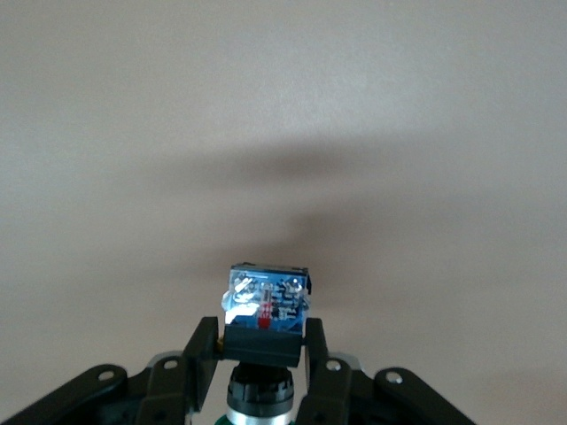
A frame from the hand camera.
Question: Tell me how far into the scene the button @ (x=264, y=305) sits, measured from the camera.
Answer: Roughly 14.4 cm.

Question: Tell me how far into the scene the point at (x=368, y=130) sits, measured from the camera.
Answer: Roughly 27.3 cm.

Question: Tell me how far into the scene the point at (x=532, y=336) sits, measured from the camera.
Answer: Roughly 30.5 cm.

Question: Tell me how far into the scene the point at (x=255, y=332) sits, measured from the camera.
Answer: Roughly 14.1 cm.

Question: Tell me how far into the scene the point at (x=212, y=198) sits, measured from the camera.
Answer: Roughly 29.3 cm.

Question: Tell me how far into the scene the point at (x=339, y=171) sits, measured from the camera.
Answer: Roughly 28.1 cm.

